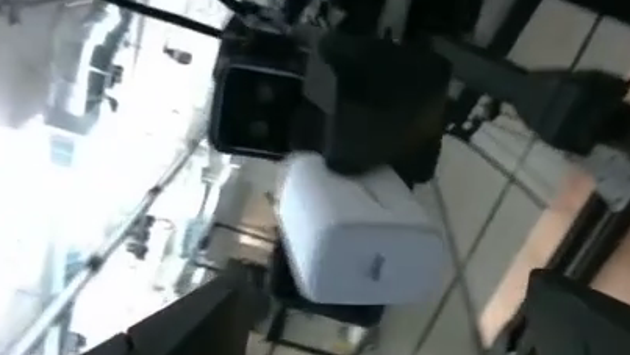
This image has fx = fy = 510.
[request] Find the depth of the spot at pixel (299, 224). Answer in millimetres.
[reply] Depth: 140 mm.
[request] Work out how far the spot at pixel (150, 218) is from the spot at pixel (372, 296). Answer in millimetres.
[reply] It's about 4825 mm.
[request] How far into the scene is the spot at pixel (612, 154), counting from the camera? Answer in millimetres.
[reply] Around 578 mm.
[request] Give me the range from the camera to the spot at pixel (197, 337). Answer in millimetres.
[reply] About 76 mm.
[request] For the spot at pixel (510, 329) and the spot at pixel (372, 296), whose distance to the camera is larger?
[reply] The spot at pixel (510, 329) sits farther back.
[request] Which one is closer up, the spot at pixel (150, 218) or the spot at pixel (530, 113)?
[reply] The spot at pixel (530, 113), I think.
